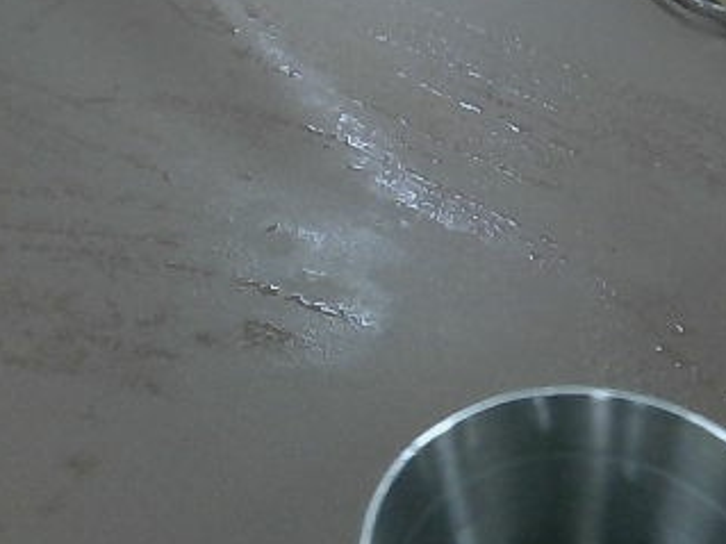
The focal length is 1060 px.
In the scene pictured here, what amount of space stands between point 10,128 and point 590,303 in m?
0.223

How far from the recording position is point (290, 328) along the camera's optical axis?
35.9 centimetres

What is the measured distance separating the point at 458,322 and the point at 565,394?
19.5 cm

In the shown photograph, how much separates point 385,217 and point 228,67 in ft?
0.328

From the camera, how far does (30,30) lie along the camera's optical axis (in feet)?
1.463

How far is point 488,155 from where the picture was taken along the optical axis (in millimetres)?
418

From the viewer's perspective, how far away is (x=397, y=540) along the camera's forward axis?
0.532ft

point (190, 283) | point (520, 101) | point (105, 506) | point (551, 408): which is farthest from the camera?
point (520, 101)

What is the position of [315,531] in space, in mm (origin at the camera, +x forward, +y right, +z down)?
(313, -14, 76)

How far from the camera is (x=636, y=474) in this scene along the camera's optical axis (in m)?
0.171

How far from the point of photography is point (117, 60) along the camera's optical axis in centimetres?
43.8

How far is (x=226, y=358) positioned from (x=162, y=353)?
2.0cm

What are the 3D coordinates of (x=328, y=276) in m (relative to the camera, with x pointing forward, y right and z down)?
(0.374, -0.012, 0.002)

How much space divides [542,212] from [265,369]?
0.411ft

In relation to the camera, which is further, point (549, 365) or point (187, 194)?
point (187, 194)

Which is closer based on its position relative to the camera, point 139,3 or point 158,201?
point 158,201

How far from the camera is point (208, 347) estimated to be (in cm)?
35.2

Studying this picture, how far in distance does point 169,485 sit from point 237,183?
0.411 ft

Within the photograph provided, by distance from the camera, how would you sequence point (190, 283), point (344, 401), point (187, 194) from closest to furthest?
point (344, 401) < point (190, 283) < point (187, 194)

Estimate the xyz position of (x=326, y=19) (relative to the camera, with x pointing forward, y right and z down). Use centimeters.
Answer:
(46.4, -1.5, -10.9)

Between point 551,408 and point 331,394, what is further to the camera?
point 331,394

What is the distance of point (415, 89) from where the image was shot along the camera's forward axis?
0.440 meters

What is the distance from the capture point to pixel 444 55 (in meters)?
0.455
